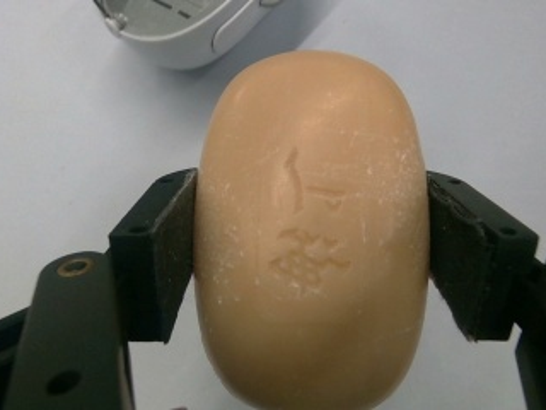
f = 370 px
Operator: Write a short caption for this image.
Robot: Gripper holding a tan soap bar
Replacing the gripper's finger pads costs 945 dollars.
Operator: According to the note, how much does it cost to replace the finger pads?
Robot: Replacing the finger pads costs 945 dollars.
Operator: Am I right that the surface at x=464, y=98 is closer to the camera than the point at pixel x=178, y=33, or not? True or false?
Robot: False.
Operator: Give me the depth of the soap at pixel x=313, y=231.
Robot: About 8.1 cm.
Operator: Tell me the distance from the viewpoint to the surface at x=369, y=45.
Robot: About 22.0 cm.
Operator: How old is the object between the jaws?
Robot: The photo can't show its age.
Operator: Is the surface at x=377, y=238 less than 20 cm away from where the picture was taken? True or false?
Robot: True.
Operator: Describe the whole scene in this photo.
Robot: A dark two-jawed gripper holds a rounded, peach-tan bar that looks like soap, with characters pressed into its face. Below it is a plain, pale surface. Part of a white object with a rounded edge shows at the top left.
